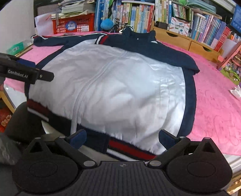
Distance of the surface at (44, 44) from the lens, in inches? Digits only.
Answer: 17.6
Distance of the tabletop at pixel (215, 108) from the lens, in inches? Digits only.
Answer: 8.7
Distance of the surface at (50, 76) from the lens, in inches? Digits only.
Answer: 6.8
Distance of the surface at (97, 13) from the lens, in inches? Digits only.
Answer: 20.8
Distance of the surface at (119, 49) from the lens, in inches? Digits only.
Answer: 14.3
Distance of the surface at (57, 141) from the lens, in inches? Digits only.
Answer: 3.0
